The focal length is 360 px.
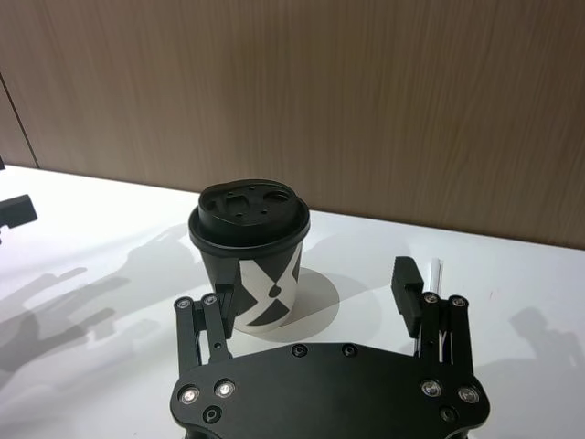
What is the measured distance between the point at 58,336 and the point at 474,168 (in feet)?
1.390

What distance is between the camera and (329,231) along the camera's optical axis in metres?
0.421

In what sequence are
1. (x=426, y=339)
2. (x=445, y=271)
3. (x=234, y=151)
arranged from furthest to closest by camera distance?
(x=234, y=151) → (x=445, y=271) → (x=426, y=339)

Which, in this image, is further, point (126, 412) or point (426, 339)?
point (126, 412)

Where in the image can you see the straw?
(438,273)

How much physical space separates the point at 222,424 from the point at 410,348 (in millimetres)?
221

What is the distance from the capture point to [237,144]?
44.9cm

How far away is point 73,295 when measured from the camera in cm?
34.9

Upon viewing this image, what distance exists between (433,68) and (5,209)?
1.208ft

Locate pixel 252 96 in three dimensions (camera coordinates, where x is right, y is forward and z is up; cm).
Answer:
(-4.7, 41.1, 14.1)

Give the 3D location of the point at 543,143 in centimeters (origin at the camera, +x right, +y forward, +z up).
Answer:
(23.7, 33.8, 7.2)

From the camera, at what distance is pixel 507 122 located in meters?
0.339

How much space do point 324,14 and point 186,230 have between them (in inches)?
11.30

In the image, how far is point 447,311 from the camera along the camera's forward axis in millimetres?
148

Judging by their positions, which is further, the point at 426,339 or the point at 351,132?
the point at 351,132

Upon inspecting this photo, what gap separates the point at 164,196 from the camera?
51.4 cm

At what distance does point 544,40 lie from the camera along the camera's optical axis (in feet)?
0.990

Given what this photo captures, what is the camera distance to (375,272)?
0.359 m
